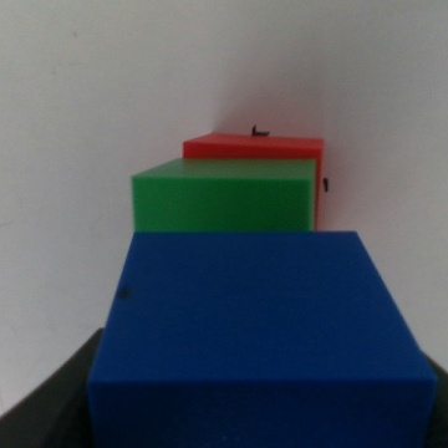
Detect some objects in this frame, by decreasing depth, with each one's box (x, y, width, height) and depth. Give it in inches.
red block: [183, 133, 141, 96]; 8.3 in
green block: [132, 159, 183, 72]; 5.9 in

